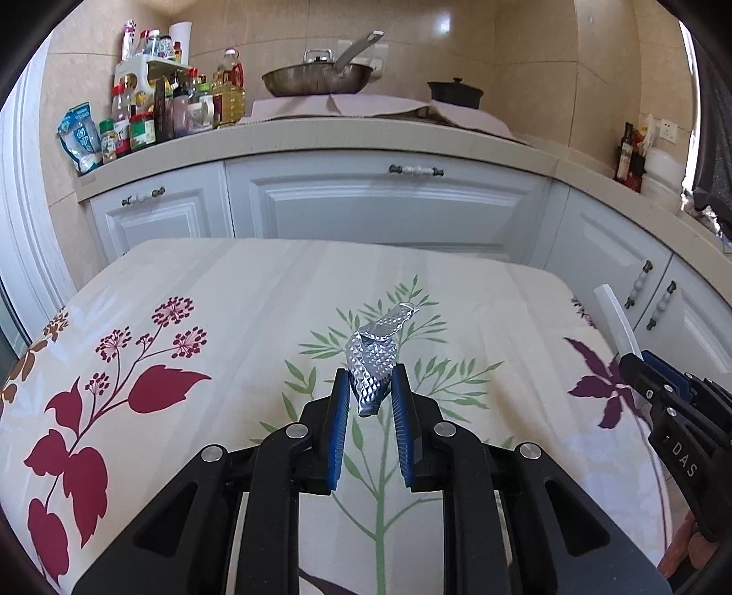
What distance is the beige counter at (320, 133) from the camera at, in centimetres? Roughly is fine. 44 cm from the camera.
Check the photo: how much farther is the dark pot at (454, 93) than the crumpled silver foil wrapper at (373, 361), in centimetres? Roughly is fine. Approximately 51 cm.
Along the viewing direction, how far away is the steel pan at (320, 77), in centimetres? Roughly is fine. The depth is 51 cm.
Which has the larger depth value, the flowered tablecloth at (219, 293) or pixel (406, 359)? The flowered tablecloth at (219, 293) is further away.
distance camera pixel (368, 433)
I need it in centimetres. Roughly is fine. 17 cm.
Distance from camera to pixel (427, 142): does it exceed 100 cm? No
